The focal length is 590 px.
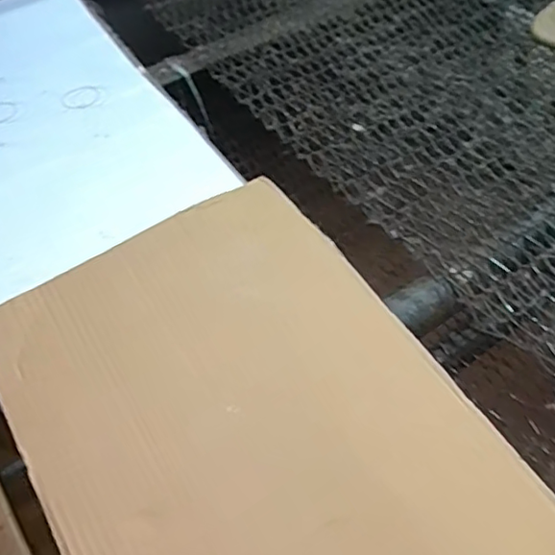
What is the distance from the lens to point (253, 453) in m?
0.442

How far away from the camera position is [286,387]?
1.515 ft

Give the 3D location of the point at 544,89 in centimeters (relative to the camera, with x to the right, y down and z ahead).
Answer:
(31.8, -22.3, 66.9)

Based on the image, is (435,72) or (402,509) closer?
(402,509)

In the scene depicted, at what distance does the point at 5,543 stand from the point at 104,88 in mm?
518

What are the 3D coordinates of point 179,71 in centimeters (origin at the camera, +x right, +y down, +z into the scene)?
(-14.1, -30.1, 88.3)

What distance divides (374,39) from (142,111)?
0.325m

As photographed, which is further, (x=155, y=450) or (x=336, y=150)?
(x=336, y=150)

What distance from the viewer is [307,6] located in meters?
0.838

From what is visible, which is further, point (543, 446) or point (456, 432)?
point (543, 446)

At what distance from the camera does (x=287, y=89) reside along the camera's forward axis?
2.354 ft

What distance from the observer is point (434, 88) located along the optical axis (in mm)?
701

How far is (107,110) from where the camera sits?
66.7 centimetres

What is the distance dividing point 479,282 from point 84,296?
34.9 cm

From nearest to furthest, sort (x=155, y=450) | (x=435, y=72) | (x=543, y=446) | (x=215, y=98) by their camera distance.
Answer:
(x=155, y=450)
(x=543, y=446)
(x=435, y=72)
(x=215, y=98)

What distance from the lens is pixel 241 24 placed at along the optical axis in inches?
32.41

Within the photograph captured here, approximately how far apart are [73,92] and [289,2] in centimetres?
34.0

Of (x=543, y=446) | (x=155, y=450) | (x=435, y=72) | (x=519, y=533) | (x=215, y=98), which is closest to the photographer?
(x=519, y=533)

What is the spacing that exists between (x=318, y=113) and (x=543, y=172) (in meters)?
0.262

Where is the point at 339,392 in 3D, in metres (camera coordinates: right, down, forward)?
(0.049, 0.089, 0.457)

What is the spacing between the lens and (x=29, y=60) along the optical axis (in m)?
0.731

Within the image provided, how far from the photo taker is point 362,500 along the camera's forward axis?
43.4 centimetres

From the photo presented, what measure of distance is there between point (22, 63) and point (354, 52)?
1.309 ft
